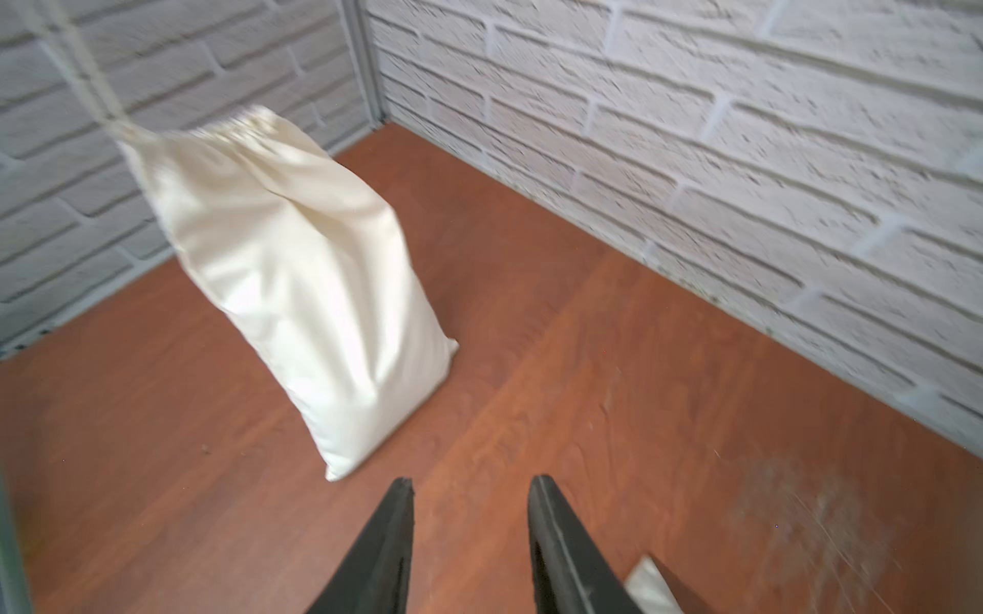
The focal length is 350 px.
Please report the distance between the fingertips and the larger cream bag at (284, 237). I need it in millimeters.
238

